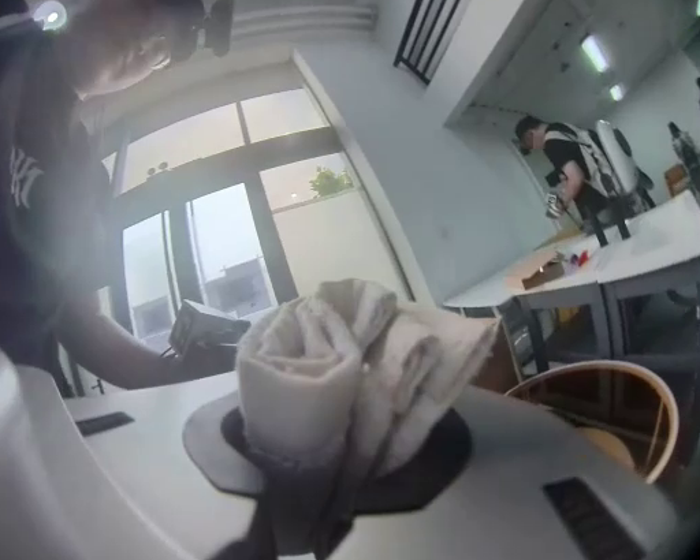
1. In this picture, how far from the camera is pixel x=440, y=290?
1547 millimeters
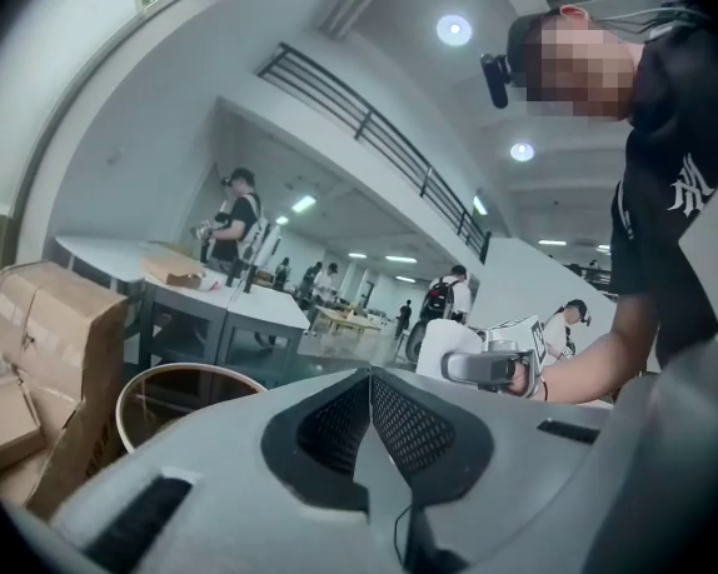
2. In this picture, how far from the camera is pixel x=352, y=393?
94 millimeters
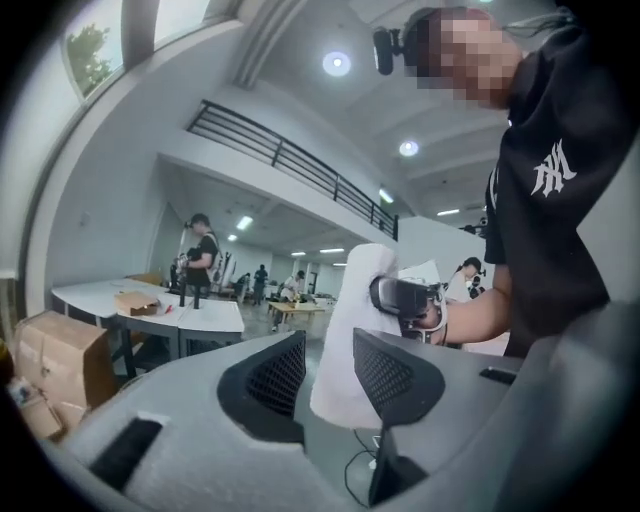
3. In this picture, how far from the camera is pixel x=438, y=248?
3809 millimeters
